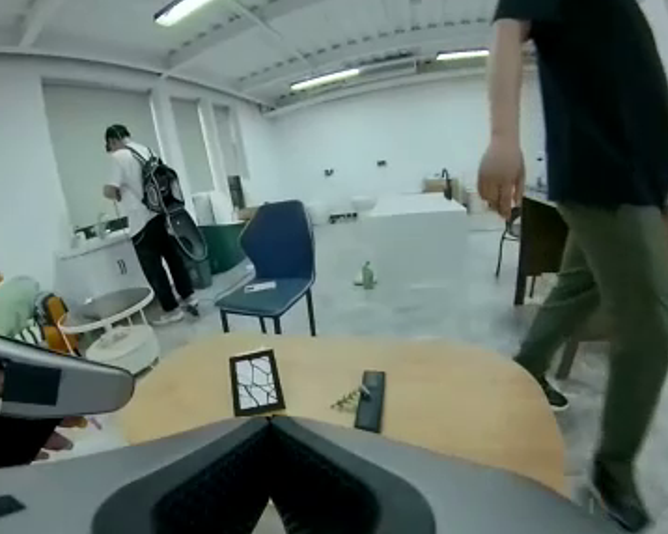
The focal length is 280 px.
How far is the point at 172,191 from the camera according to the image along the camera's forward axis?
1959mm

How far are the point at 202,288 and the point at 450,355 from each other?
9.016ft

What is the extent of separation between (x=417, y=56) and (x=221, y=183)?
12.764 feet

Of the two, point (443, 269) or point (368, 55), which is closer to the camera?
point (443, 269)

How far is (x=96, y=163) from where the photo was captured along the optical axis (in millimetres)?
2208

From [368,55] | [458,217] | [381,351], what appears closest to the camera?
[381,351]

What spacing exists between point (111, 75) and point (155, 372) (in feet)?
11.460

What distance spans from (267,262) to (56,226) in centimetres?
210.6

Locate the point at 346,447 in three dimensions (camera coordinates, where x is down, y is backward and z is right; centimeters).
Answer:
(5.7, -8.1, 0.6)

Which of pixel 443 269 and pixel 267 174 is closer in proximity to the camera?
pixel 443 269

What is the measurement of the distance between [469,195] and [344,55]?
126.82 inches

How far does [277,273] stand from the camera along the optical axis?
4.777 feet

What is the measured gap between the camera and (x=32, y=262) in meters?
1.480

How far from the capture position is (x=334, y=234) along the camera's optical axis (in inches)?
188.48

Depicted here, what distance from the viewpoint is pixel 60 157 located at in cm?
179.5

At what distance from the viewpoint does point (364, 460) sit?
0.238 ft

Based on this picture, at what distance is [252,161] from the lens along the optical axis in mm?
5005

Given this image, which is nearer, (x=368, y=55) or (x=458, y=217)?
(x=458, y=217)

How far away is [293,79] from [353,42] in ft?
3.918

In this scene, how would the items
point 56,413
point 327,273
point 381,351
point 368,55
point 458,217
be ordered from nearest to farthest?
point 56,413, point 381,351, point 458,217, point 327,273, point 368,55

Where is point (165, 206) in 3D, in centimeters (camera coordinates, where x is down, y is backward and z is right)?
(-49.5, -190.1, -129.8)

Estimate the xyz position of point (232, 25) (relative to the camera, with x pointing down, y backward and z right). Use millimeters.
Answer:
(-2743, -2446, -985)

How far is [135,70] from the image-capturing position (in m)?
2.477
